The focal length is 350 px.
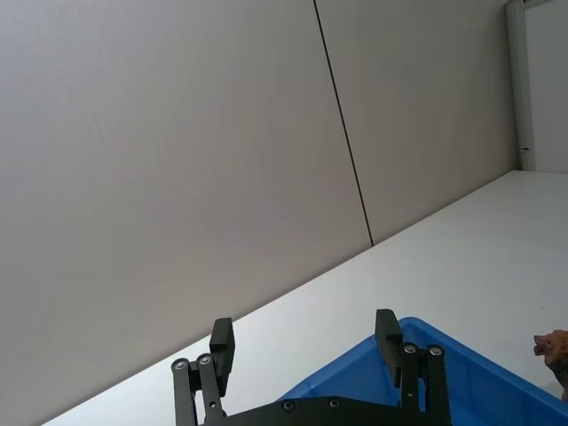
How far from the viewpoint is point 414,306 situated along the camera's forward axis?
1.512ft

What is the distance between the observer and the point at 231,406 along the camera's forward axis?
0.39m

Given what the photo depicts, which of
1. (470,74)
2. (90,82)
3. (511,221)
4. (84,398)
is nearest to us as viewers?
(90,82)

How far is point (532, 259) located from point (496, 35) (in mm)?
469

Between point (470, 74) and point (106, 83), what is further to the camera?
point (470, 74)

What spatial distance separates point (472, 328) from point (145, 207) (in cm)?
43.1

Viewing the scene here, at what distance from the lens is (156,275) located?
1.591 ft

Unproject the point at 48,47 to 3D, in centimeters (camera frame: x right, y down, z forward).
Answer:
(-27.4, -18.5, 40.1)

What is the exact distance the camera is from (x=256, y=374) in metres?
0.42

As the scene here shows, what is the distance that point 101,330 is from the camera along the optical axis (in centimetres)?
46.2

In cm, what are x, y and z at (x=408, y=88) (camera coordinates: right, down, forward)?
(22.1, -21.5, 62.6)

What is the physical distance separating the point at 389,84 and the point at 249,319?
458 mm

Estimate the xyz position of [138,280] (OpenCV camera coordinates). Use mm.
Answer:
(-200, 100, 474)

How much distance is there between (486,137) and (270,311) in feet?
1.89

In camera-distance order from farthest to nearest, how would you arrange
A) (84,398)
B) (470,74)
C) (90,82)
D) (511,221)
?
1. (470,74)
2. (511,221)
3. (84,398)
4. (90,82)

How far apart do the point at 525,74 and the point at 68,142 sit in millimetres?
797

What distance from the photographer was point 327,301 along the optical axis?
525 millimetres

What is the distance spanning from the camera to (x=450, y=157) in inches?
27.52

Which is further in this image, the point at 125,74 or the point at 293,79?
the point at 293,79

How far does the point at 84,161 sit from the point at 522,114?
801mm

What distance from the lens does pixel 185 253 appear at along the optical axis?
19.66 inches

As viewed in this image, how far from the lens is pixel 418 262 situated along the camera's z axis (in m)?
0.56

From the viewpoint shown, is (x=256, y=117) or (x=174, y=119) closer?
(x=174, y=119)
